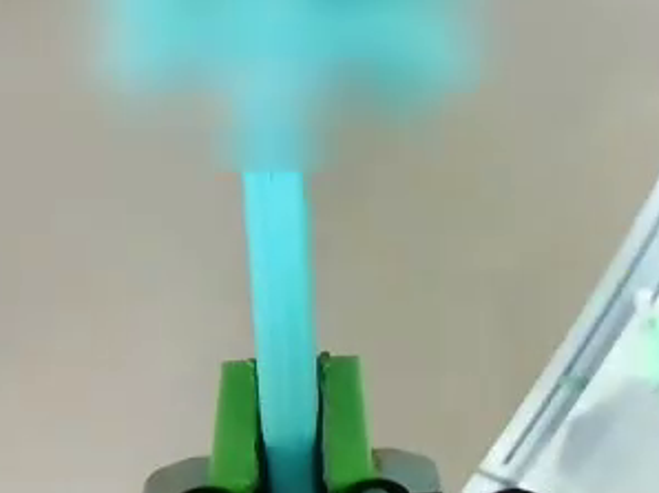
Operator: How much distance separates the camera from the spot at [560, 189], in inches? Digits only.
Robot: 16.8
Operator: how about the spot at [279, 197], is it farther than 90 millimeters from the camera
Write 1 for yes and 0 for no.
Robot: 1
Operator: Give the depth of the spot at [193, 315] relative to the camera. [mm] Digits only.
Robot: 464
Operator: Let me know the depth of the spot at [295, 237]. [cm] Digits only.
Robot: 12.1
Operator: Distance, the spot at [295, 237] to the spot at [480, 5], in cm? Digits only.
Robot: 31.3
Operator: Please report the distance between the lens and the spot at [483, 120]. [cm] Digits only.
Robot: 41.7
